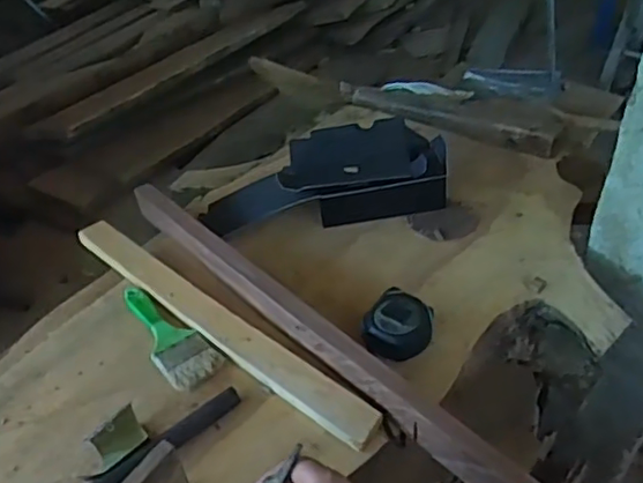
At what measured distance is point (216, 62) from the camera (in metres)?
1.92

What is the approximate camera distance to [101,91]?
72.26 inches

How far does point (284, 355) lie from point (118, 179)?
0.99 metres

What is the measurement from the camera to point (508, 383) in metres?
1.04

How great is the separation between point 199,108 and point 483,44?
1.02 m

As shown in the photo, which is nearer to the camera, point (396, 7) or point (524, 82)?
point (524, 82)

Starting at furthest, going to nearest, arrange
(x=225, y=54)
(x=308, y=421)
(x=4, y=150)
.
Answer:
(x=225, y=54) → (x=4, y=150) → (x=308, y=421)

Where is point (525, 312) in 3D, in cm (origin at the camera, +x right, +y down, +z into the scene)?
(24.8, 8.6, 81.7)

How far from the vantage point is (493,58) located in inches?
88.70

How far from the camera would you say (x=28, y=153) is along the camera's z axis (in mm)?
1660

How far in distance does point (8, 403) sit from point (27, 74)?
55.48 inches

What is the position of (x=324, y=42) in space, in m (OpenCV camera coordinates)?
(0.011, -0.661, 2.232)

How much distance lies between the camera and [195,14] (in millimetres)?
2078

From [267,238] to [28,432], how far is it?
0.39m

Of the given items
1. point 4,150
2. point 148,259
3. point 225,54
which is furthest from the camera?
point 225,54

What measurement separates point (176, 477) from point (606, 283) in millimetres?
597

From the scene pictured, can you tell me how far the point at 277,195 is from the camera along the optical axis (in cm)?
93.1

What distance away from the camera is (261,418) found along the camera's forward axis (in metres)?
0.72

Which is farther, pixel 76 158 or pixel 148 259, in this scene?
pixel 76 158

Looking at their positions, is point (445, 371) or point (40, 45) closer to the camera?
point (445, 371)

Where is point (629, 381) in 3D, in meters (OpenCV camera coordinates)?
(0.429, 0.195, 0.937)

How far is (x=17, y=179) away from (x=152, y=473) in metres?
1.23

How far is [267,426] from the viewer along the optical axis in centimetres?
71.4
